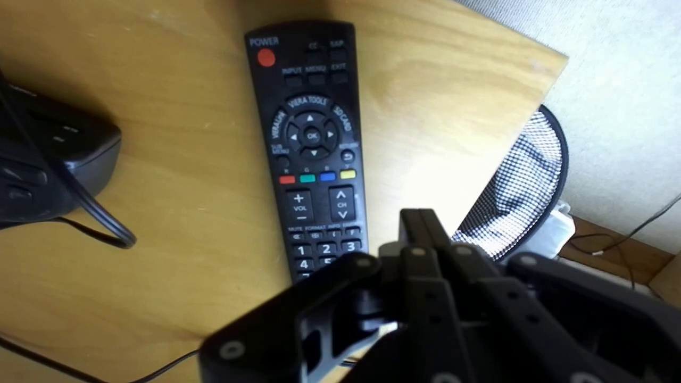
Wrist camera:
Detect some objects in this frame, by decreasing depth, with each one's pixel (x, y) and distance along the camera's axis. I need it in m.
- black mesh wastebasket: [529, 181], 0.635 m
- black cable: [11, 347], 0.288 m
- black cable: [94, 234], 0.238 m
- black electronic device: [88, 146], 0.193 m
- black remote control: [304, 74], 0.182 m
- black cable: [125, 238], 0.168 m

